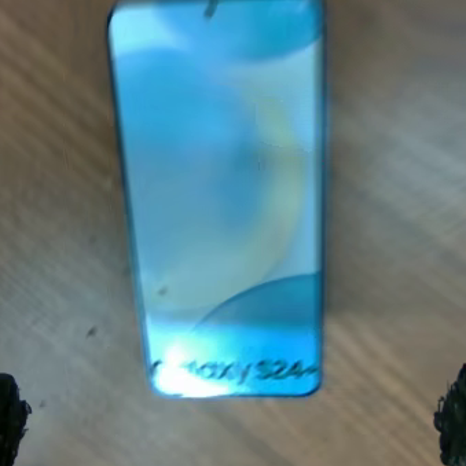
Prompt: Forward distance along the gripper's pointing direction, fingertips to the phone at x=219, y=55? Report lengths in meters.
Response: 0.093 metres

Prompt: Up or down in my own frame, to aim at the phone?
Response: Up

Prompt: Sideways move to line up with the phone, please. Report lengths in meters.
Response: 0.007 metres to the left

